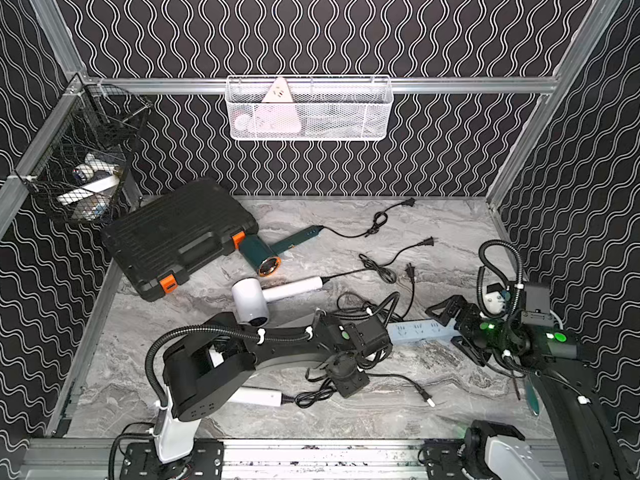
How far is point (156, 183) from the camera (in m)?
1.23
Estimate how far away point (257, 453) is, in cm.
77.9
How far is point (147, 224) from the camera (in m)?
1.07
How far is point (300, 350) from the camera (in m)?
0.55
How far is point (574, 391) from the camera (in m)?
0.48
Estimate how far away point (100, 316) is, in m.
1.02
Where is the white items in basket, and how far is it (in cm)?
(97, 181), 77.5 cm
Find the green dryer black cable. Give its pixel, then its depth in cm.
(380, 218), 117.4 cm
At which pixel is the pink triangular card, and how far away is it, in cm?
(277, 113), 87.4 cm
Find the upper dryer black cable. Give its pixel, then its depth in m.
(383, 270), 1.037 m
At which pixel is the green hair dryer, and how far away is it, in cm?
(264, 257), 99.4 cm
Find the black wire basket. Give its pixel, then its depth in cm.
(76, 170), 85.4 cm
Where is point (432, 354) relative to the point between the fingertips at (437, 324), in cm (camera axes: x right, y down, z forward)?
2.7, 9.7, 10.3
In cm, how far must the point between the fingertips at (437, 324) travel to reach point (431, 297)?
21.2
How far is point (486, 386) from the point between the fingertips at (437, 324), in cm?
21.4
